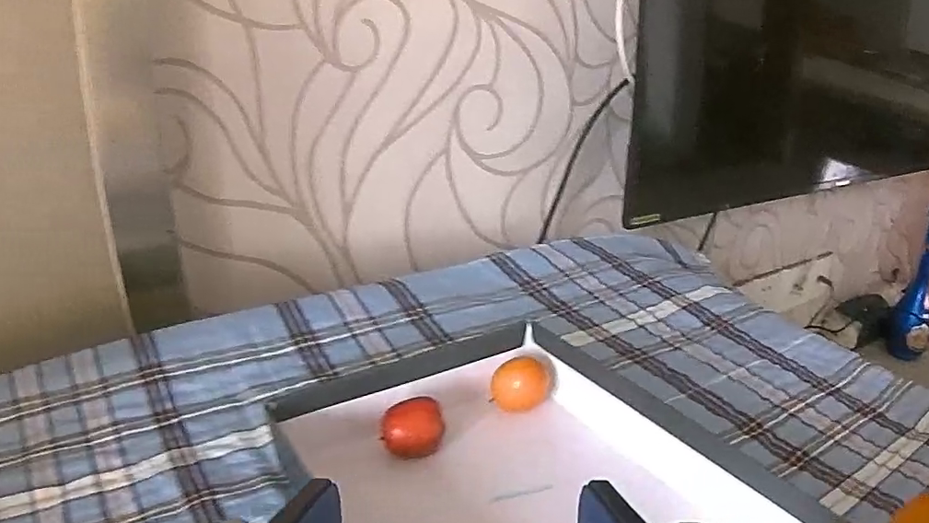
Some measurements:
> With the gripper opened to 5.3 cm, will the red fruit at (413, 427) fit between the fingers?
Yes.
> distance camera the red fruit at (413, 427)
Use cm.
35.4 cm.
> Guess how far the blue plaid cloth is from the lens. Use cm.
37.7 cm.
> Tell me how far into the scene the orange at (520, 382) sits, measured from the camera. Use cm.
39.5 cm.
